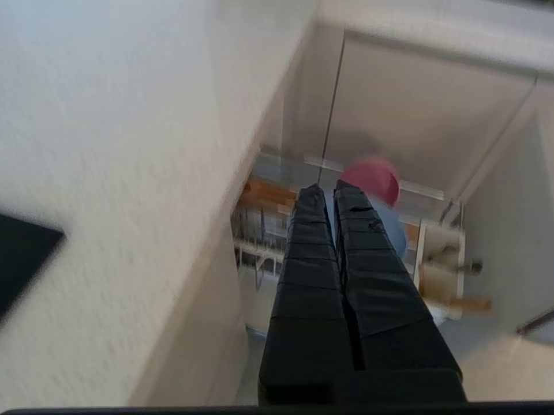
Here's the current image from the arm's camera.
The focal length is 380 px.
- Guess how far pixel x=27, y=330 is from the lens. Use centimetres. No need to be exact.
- 26 centimetres
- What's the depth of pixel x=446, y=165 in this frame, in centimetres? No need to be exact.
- 77 centimetres
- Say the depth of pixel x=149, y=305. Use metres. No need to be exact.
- 0.27 metres
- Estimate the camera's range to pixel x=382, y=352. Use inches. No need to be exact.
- 3 inches
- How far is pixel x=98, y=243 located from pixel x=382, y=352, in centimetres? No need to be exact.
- 28 centimetres
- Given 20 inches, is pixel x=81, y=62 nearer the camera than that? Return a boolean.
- true
